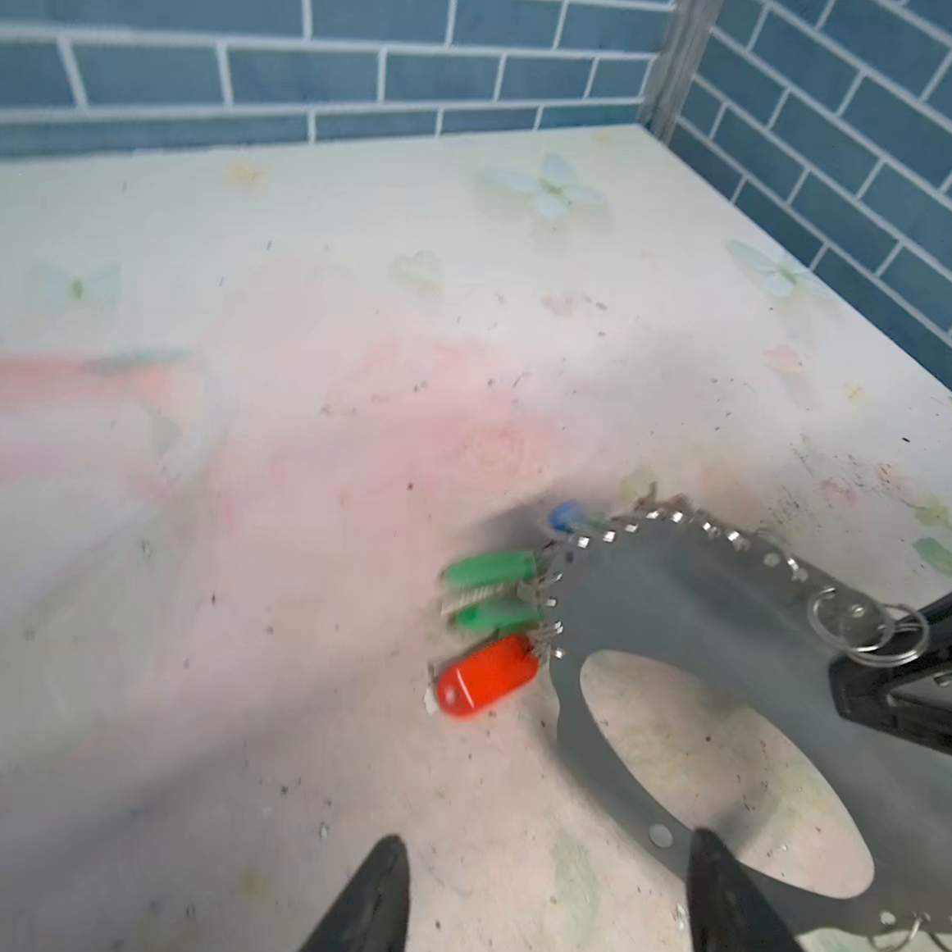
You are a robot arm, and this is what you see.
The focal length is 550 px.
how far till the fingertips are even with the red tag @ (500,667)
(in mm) Still 134 mm.
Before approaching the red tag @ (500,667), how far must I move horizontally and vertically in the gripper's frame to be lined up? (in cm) Go 1.6 cm to the left and 7.1 cm down.
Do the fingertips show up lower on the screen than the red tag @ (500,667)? Yes.
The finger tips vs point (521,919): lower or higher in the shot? In the shot, the finger tips appear higher than point (521,919).
